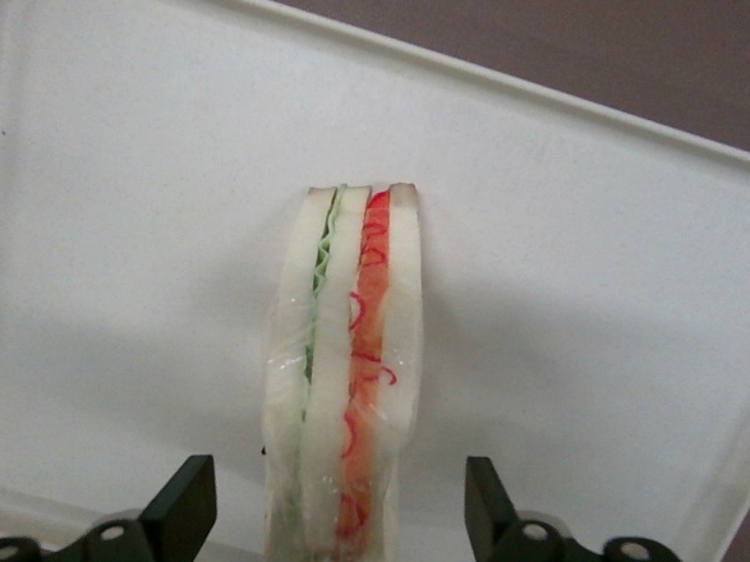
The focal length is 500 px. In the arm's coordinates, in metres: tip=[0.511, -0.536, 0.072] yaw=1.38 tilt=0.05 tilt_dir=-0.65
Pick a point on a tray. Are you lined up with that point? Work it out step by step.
Tray: at (153, 134)
Where the gripper would land: (343, 469)
Error right in the picture ≈ -0.083 m
Error up in the picture ≈ 0.114 m
Picture right, in the arm's axes = (cos(yaw), sin(yaw)) = (cos(1.38), sin(1.38)) = (0.190, 0.982)
Picture up, in the arm's axes = (-sin(yaw), cos(yaw)) = (-0.982, 0.190)
Move = error right × picture right + error up × picture up = -0.083 × (0.190, 0.982) + 0.114 × (-0.982, 0.190) = (-0.128, -0.060) m
Target = tip + move = (0.511, -0.536) + (-0.128, -0.060) = (0.383, -0.596) m
Distance to move = √((-0.128)² + (-0.060)²) = 0.141 m
Lined up (within 0.02 m)? 0.141 ≥ 0.02, so no
